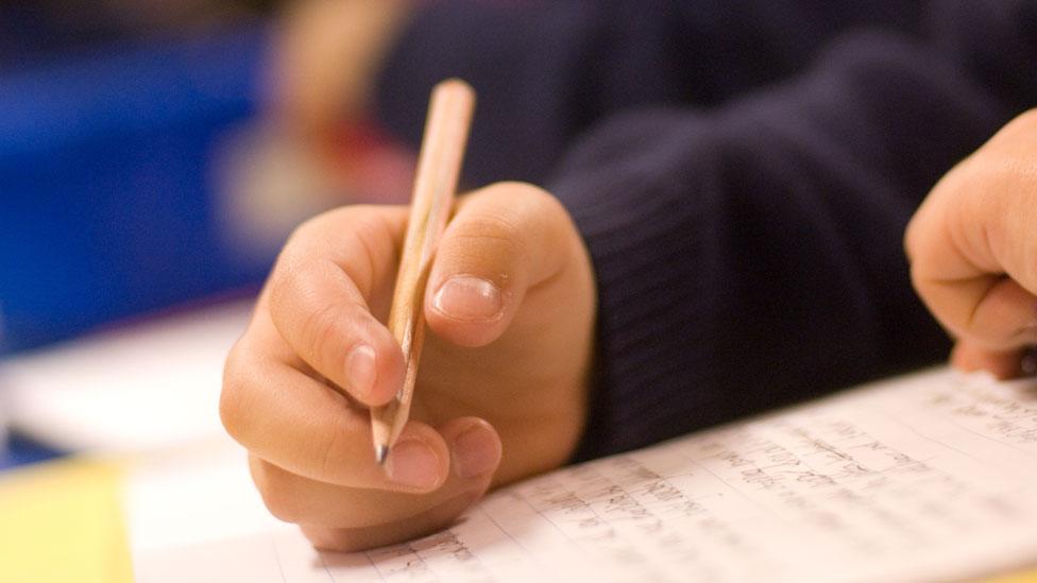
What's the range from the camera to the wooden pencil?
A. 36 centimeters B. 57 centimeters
A. 36 centimeters
